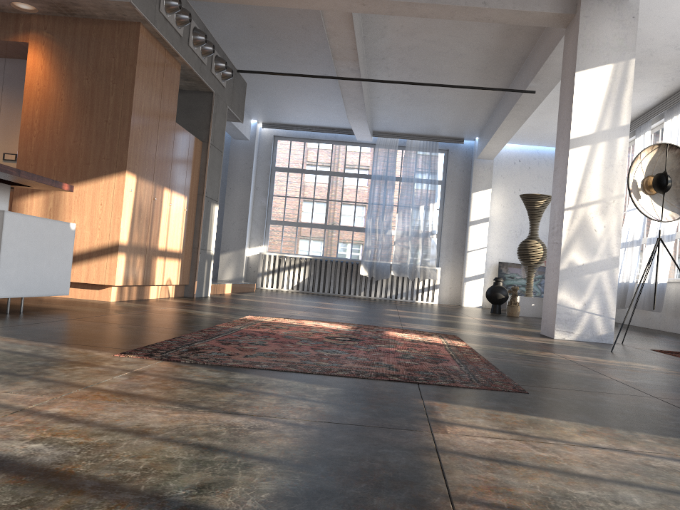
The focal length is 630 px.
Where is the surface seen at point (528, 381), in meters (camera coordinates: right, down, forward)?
(0.92, 0.61, 3.02)

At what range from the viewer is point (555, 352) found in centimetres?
472

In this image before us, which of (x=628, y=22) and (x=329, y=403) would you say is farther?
(x=628, y=22)

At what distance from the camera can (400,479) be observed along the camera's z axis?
1.35m

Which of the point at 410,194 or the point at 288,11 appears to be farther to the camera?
the point at 410,194

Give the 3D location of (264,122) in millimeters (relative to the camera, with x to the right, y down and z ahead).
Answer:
(-1795, -3173, 15274)

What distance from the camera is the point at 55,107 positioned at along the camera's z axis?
6.27m

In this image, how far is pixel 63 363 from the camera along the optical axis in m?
2.49

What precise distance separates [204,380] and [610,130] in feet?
17.5

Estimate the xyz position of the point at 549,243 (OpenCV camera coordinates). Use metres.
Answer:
(2.26, -0.12, 6.71)

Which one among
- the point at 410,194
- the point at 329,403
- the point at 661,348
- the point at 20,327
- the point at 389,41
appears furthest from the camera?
the point at 410,194

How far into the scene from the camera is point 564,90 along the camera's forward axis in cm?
665

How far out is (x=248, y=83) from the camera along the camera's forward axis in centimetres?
1225

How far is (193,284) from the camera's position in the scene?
8377 millimetres

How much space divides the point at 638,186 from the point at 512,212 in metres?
9.37

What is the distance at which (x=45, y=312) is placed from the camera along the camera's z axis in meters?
4.58

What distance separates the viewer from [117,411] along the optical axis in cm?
178

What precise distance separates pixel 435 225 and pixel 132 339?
472 inches

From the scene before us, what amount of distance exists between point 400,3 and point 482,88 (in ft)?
9.43

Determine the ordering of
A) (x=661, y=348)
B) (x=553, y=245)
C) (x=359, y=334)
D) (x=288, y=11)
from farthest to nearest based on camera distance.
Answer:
(x=288, y=11)
(x=553, y=245)
(x=661, y=348)
(x=359, y=334)

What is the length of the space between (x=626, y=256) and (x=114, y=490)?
1210cm

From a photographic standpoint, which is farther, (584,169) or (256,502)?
(584,169)

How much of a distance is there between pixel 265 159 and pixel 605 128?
1042 centimetres
